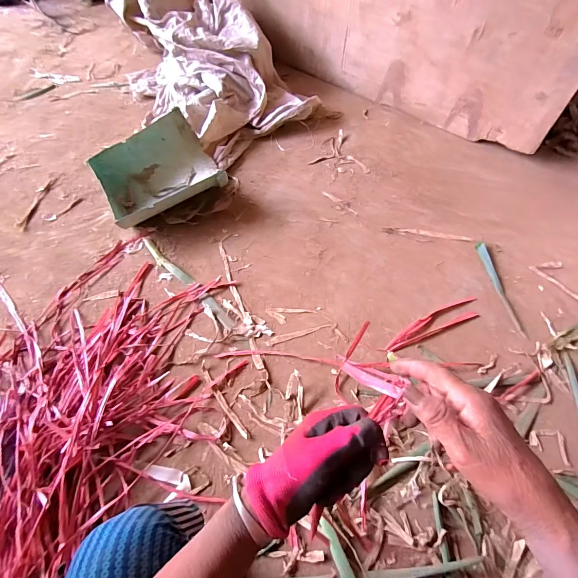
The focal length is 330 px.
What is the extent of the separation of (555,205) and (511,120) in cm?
29.7

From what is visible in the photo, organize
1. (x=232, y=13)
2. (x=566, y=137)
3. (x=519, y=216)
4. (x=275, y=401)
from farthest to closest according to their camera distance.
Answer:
(x=232, y=13) > (x=566, y=137) > (x=519, y=216) > (x=275, y=401)

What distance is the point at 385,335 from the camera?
836mm

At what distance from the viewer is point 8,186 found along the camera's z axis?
117.9 centimetres

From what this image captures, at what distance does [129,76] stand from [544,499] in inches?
72.63

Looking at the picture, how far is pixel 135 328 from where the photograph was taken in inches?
34.36

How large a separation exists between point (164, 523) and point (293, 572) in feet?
1.354

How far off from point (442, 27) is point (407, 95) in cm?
21.1

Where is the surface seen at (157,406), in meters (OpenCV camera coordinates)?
(-0.301, 0.269, 0.766)

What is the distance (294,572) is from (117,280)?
822 millimetres

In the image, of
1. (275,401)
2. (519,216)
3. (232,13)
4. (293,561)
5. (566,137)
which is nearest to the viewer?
(293,561)

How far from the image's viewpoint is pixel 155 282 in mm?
949

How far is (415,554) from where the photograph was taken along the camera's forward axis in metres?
0.613

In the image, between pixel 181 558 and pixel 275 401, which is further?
pixel 275 401

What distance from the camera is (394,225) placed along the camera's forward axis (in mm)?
995

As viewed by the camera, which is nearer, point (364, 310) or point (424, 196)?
point (364, 310)

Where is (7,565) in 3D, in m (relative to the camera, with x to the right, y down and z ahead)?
(-0.511, 0.502, 0.608)

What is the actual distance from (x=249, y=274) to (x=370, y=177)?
52.2 cm

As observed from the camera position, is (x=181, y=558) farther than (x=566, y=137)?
No

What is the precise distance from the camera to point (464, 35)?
1.000 m

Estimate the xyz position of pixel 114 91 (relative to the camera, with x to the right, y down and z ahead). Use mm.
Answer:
(-744, -839, 1422)

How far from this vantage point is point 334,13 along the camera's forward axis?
1.220 metres

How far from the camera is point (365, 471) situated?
0.981ft
